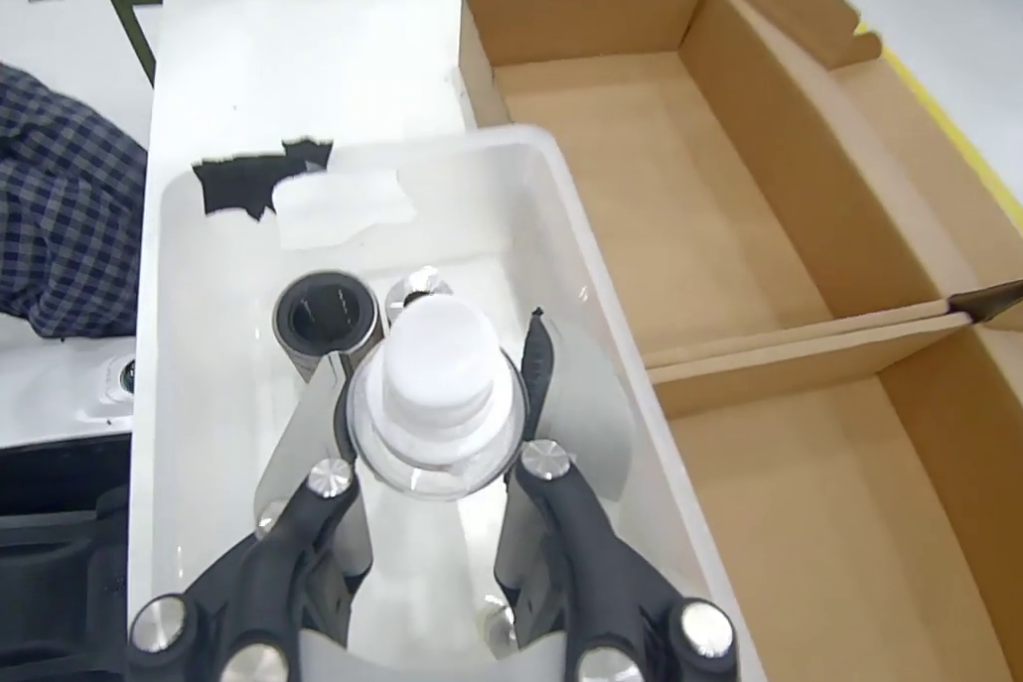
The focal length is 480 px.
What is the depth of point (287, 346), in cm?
22.1
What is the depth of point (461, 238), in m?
0.306
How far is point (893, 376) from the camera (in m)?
0.283
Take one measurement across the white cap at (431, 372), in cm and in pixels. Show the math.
Real size ≈ 3.2 cm
Opposite edges: (403, 311), (470, 457)
Apparent size = √((470 − 403)² + (457 − 311)²) = 161 px
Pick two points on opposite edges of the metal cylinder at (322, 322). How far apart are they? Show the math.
Real size ≈ 5.0 cm
Opposite edges: (276, 338), (378, 304)
Apparent size = √((378 − 276)² + (338 − 304)²) = 108 px
